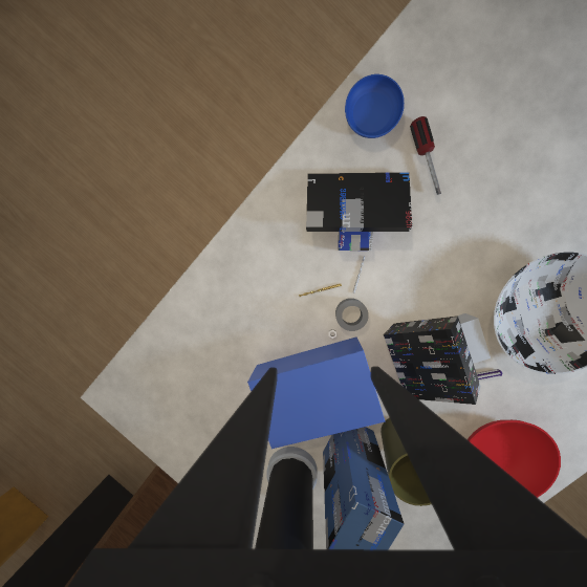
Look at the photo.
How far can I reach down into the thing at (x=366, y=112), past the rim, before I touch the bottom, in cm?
1.7 cm.
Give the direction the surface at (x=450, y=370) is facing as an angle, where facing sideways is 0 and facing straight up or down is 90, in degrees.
52 deg.
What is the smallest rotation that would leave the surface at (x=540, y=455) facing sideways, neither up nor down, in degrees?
47 deg.
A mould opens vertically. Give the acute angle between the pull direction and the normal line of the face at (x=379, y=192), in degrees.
20 deg.
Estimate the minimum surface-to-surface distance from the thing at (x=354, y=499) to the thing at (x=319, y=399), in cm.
1.5 cm.
